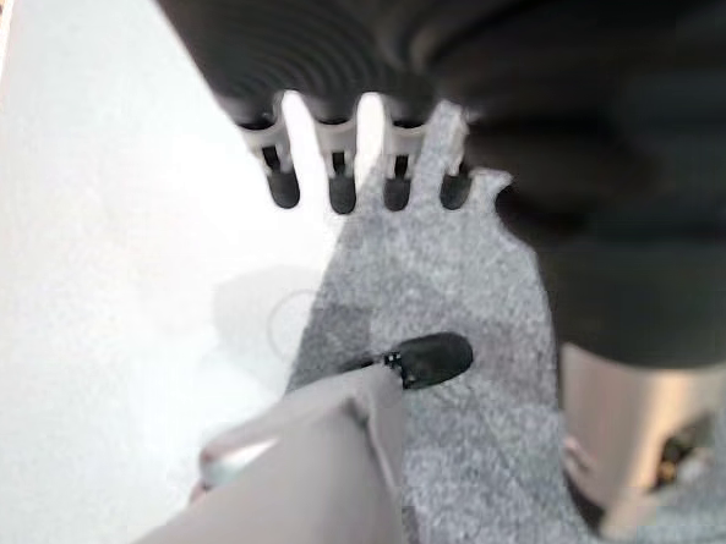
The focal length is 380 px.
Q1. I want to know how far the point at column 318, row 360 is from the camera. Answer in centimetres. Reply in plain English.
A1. The point at column 318, row 360 is at a depth of 58.1 cm.

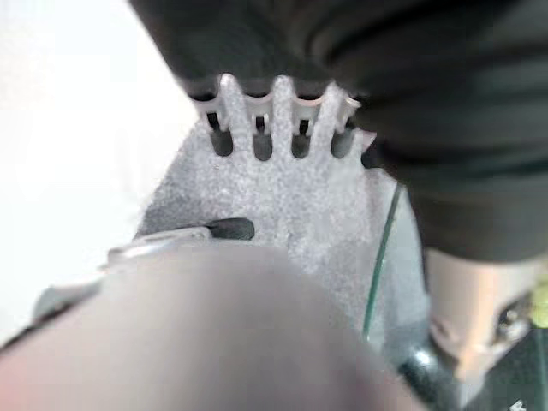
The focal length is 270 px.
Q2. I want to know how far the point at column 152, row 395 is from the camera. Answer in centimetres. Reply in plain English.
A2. The point at column 152, row 395 is at a depth of 11.9 cm.

